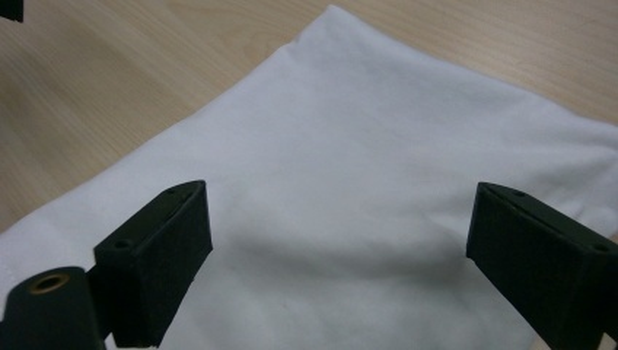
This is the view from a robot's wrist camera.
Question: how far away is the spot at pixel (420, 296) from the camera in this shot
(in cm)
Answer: 11.7 cm

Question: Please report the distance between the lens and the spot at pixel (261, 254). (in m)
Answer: 0.117 m

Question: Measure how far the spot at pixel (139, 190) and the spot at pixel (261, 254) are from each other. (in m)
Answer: 0.059 m

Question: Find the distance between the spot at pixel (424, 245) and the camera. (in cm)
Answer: 11.9 cm

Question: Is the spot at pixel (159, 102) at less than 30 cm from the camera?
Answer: yes

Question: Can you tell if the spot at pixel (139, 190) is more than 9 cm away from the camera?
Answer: yes

